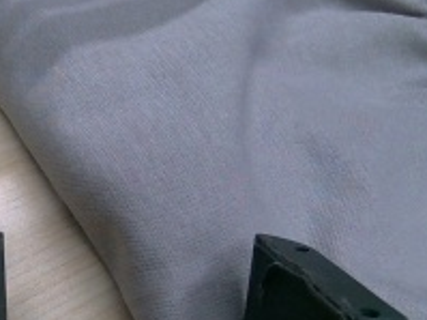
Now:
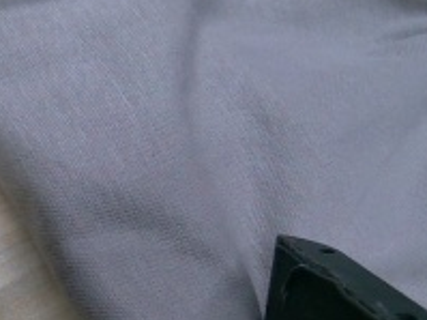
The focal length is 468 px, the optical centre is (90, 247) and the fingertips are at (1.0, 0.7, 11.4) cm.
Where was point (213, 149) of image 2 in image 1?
[273, 181]
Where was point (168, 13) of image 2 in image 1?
[232, 56]
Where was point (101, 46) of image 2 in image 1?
[172, 84]
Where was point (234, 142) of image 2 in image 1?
[291, 175]
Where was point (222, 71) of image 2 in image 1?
[275, 109]
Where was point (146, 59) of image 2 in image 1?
[216, 97]
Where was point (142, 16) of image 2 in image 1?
[209, 57]
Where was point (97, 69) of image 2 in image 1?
[170, 106]
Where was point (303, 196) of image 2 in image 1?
[351, 227]
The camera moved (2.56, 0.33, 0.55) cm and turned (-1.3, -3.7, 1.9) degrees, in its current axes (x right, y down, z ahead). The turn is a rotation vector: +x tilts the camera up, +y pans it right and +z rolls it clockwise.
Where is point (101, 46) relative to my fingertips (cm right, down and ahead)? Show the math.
In image 1: (172, 84)
Lens distortion: small
Corrected for the turn = (172, 84) rotated by (1.3, 3.7, -1.9) degrees = (199, 67)
Shift in x = 199 - 101 = 98 px
Pixels from centre = 199 - 90 = 109 px
Depth = (focal length * move right - pixels from centre * move ahead) / shift = (468 * 2.56 - 109 * 0.55) / 98 = (1198.08 - 59.95) / 98 = 1138.13 / 98 = 11.6 cm
Right of the camera = (x - centre x) * depth / focal length = (101 - 90) * 11.6 / 468 = 0.3 cm
Down from the camera = (y - centre y) * depth / focal length = (46 - 247) * 11.6 / 468 = -5.0 cm
From the fingertips = (right, down, depth) - fingertips = (0.3, -5.0, 11.6) - (1.0, 0.7, 11.4) = (-0.7, -5.7, 0.2) cm
Would closing now pinch that exact spot? no
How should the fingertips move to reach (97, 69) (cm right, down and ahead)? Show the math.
In image 1: (170, 106)
Lens distortion: small
Corrected for the turn = (170, 106) rotated by (1.3, 3.7, -1.9) degrees = (197, 89)
Shift in x = 197 - 97 = 100 px
Pixels from centre = 197 - 90 = 107 px
Depth = (focal length * move right - pixels from centre * move ahead) / shift = (468 * 2.56 - 107 * 0.55) / 100 = (1198.08 - 58.85) / 100 = 1139.23 / 100 = 11.4 cm
Right of the camera = (x - centre x) * depth / focal length = (97 - 90) * 11.4 / 468 = 0.2 cm
Down from the camera = (y - centre y) * depth / focal length = (69 - 247) * 11.4 / 468 = -4.3 cm
From the fingertips = (right, down, depth) - fingertips = (0.2, -4.3, 11.4) - (1.0, 0.7, 11.4) = (-0.8, -5.0, 0.0) cm
Would closing now pinch that exact spot? no
